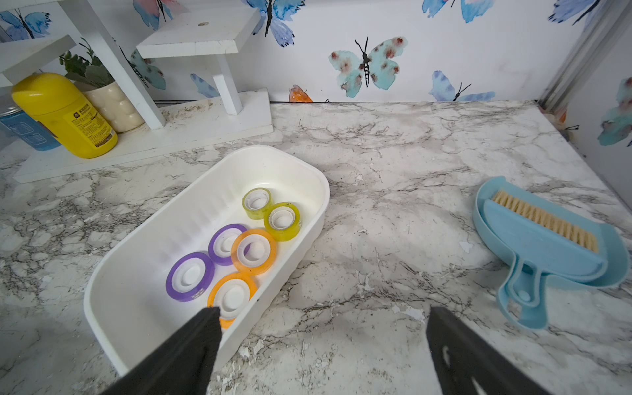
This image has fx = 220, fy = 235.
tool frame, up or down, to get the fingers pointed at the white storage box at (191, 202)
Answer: down
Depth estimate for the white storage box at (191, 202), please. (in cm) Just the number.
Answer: 28.0
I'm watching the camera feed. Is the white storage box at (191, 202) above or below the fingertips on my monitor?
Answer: Above.
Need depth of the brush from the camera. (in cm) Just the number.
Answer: 24.4
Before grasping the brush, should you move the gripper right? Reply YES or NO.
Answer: YES.
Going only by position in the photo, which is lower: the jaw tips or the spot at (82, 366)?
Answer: The spot at (82, 366).
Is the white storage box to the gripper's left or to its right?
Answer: left
